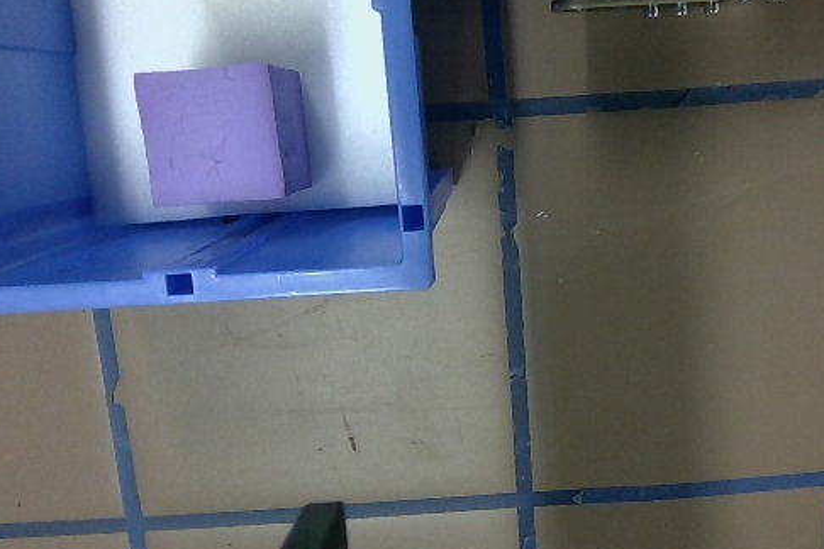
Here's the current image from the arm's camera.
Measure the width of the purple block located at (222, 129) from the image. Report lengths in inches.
2.8 in
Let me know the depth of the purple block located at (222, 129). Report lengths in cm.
34.8 cm
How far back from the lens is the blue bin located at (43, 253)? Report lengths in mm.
365 mm
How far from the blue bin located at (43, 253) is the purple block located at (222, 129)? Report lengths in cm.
10.7 cm
